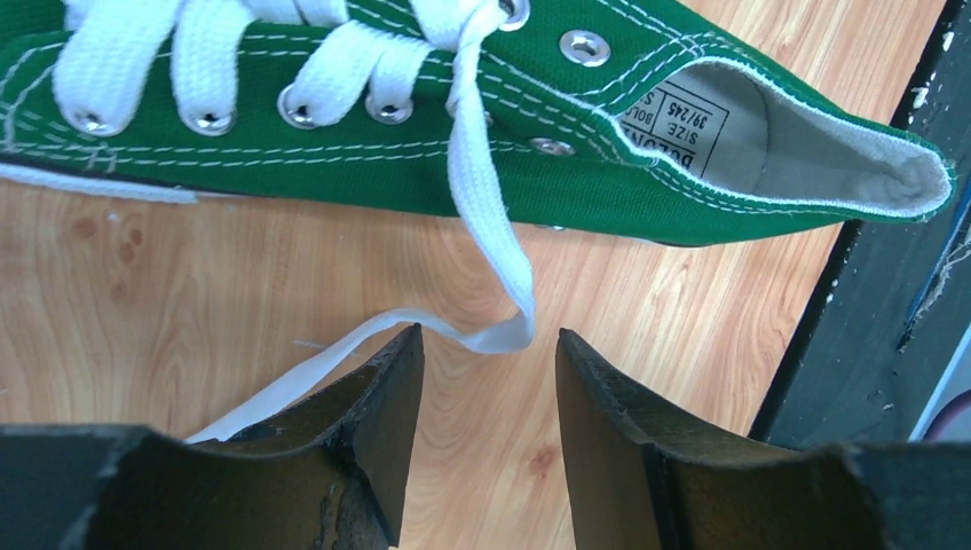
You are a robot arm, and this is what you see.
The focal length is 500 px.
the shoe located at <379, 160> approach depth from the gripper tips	0.8cm.
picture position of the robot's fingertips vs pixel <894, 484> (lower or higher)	Higher.
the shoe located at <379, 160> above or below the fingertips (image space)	Above.
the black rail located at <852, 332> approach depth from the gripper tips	5.8cm.
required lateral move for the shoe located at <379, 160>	Left.
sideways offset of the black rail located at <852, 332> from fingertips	18.6cm right.
